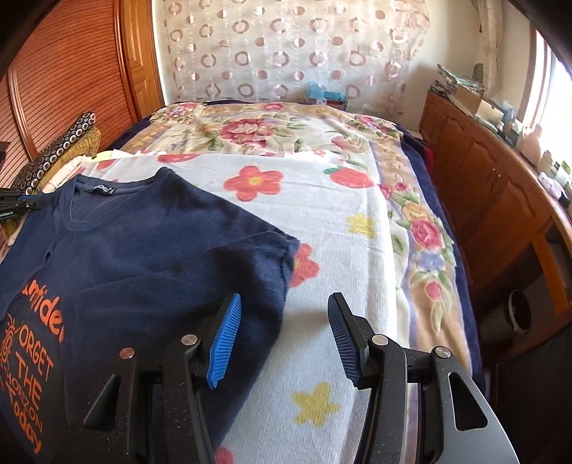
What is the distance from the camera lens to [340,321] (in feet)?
0.308

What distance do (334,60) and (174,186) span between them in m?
1.825

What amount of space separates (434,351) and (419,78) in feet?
6.662

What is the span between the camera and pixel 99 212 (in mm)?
174

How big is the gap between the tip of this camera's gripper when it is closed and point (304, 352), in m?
0.032

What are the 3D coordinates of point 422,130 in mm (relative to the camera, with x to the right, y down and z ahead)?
(1169, -964, 1429)

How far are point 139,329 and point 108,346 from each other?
2.9 centimetres

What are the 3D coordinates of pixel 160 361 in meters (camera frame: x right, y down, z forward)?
(-0.047, 0.045, 0.065)

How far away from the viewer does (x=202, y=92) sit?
5.236ft

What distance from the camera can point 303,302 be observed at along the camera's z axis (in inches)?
4.99

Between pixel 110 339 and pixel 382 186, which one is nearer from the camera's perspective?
pixel 110 339

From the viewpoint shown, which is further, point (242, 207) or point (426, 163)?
point (426, 163)

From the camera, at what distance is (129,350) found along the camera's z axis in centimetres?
6.4

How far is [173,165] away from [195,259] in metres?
0.156

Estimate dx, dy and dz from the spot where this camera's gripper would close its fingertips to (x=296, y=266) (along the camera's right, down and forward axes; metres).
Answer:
(0.006, -0.022, 0.013)

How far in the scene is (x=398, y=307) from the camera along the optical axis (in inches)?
15.04

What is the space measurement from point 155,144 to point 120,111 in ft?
1.533

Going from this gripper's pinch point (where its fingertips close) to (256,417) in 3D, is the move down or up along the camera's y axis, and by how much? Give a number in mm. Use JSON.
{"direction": "down", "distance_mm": 52}

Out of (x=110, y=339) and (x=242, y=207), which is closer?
(x=110, y=339)

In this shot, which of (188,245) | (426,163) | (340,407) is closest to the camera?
(340,407)

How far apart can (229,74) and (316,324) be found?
2074 millimetres

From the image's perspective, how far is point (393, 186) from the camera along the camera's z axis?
636 mm

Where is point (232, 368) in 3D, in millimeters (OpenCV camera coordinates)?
(-27, 64, 97)

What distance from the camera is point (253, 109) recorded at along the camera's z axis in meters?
1.033

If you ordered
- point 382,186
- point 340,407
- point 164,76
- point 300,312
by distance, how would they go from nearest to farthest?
1. point 340,407
2. point 300,312
3. point 382,186
4. point 164,76

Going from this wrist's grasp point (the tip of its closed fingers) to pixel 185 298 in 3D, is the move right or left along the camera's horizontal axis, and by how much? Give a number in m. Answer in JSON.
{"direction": "left", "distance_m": 0.060}

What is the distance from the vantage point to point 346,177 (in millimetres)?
205
